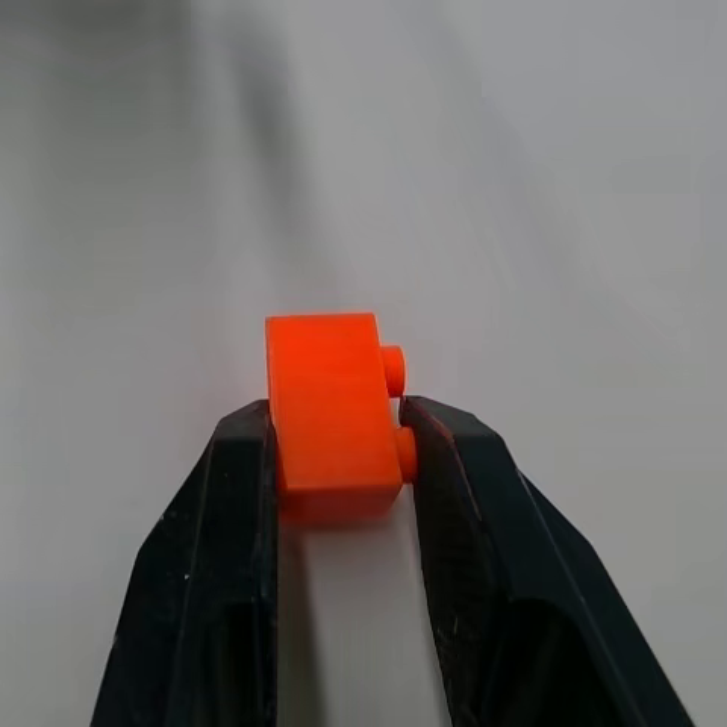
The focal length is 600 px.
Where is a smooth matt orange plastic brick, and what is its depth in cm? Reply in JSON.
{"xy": [330, 409], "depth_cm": 8.7}
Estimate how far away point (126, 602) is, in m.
0.061
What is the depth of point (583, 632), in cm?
5.7
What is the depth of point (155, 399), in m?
0.116
